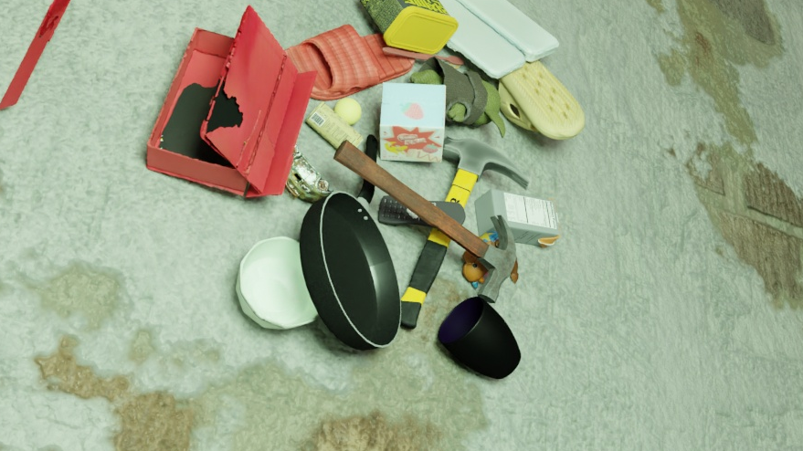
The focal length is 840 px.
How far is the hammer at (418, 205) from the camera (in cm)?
113.4
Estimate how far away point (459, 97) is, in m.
1.282
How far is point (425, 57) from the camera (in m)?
1.329
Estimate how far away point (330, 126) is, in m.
1.180
